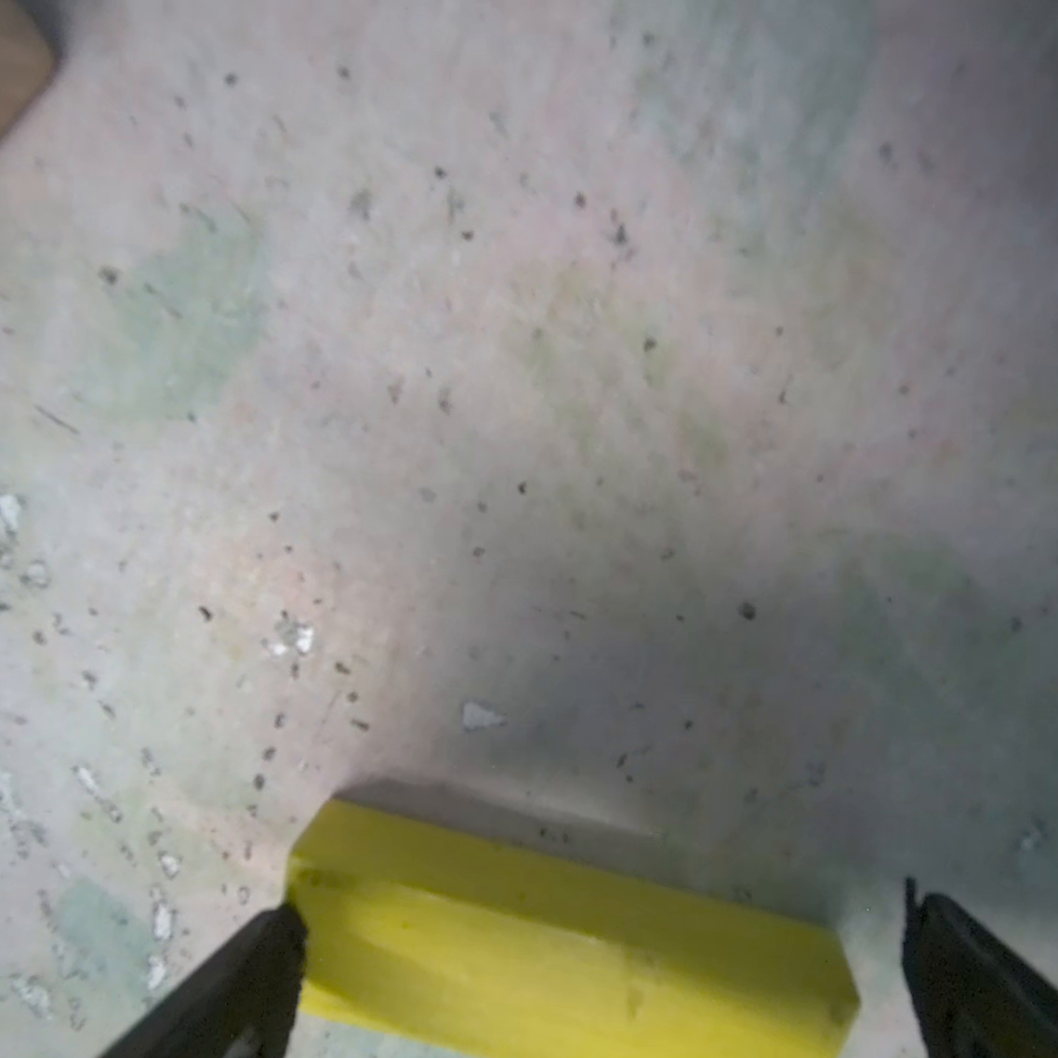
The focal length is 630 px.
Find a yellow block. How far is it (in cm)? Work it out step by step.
Location: (520, 958)
Endpoints: (290, 898), (842, 1043)
Apparent size = √((842 - 290)² + (1043 - 898)²) = 571 px
Physical size ≈ 8.6 cm
Distance from the camera = focal length × physical size / apparent size = 630 × 8.6 / 571 = 9.5 cm
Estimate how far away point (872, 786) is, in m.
0.099
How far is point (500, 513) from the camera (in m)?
0.091
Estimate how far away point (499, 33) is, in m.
0.075
